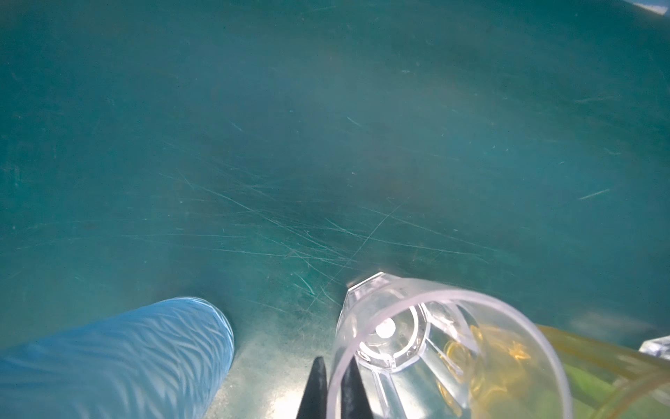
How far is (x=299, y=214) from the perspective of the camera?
16.5cm

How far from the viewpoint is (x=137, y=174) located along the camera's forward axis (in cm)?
16.1

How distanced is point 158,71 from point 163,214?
0.09m

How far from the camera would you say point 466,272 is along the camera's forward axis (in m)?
0.17

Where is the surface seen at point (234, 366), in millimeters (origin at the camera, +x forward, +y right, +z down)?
(163, -67, 89)

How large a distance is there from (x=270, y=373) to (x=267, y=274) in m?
0.06

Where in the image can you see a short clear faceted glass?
[427,348]

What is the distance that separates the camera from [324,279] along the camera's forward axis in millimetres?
165

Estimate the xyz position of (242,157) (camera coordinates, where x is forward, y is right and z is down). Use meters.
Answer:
(0.164, -0.062, -0.046)

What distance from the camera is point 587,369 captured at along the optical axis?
168 millimetres

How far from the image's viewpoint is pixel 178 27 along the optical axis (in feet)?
0.54

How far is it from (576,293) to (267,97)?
0.852ft

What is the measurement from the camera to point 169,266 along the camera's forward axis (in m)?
0.16

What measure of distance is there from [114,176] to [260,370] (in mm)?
160

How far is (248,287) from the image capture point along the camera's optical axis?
16.3 centimetres

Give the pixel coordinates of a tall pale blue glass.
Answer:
[119,355]
